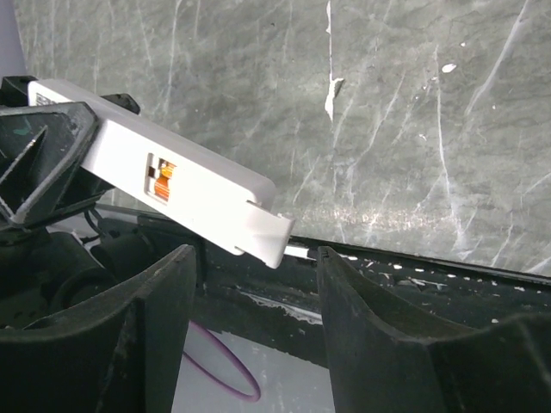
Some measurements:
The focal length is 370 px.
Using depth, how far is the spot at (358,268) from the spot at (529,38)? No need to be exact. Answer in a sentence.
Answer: The spot at (529,38) lies at a distance from the spot at (358,268) of about 20 cm.
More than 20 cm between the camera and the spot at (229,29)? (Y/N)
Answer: Y
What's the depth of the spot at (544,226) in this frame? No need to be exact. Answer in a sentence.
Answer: From where the picture was taken, the spot at (544,226) is about 24 cm away.
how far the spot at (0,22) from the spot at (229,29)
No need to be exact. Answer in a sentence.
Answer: A straight line from the spot at (0,22) to the spot at (229,29) would be 45 cm long.
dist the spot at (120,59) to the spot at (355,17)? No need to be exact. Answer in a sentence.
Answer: The 3D distance between the spot at (120,59) and the spot at (355,17) comes to 29 cm.
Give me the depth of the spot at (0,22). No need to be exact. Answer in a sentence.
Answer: The photo places the spot at (0,22) at a depth of 55 cm.
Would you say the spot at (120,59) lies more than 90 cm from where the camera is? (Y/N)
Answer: N
